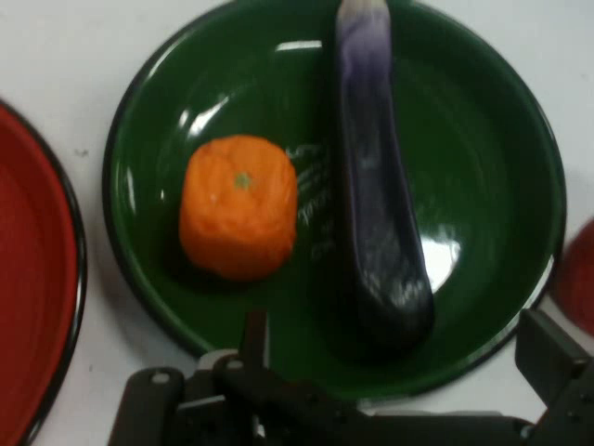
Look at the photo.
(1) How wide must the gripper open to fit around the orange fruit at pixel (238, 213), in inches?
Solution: 2.0 in
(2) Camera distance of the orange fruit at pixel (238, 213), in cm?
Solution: 23.9 cm
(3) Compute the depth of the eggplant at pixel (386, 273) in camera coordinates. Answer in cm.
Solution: 24.9 cm
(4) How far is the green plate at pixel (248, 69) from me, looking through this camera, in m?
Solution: 0.317 m
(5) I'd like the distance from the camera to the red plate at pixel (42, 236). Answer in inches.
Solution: 10.7 in
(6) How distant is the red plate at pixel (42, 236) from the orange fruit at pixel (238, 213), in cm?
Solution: 10.3 cm
